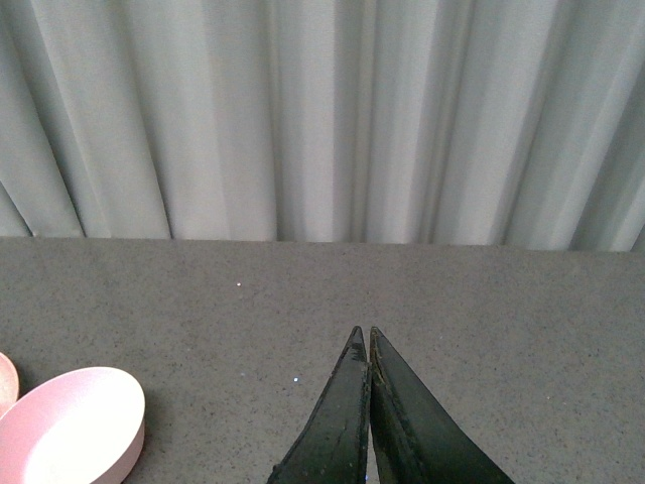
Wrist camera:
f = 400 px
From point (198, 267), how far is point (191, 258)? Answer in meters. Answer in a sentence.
From point (198, 267) to point (191, 258) it is 0.027 m.
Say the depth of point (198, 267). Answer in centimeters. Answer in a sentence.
The depth of point (198, 267) is 59.6 cm.
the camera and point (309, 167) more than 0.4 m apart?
Yes
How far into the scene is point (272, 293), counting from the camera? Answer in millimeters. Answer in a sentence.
The distance between the lens and point (272, 293) is 545 mm.
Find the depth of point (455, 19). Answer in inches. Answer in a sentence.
The distance between the lens and point (455, 19) is 20.1 in.
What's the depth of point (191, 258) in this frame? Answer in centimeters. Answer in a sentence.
From the lens, point (191, 258) is about 61.4 cm away.
